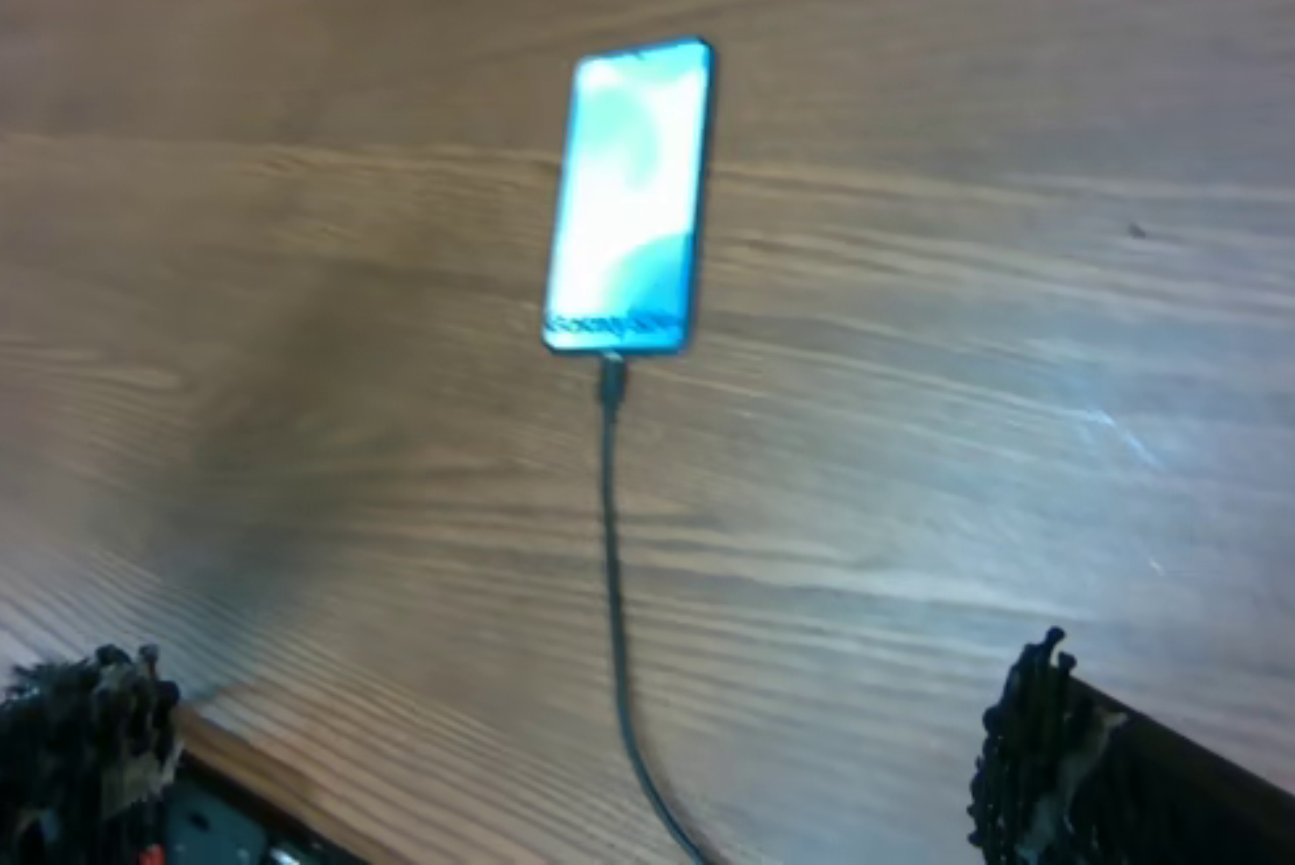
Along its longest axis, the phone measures 0.158 m.
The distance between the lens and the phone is 0.418 m.
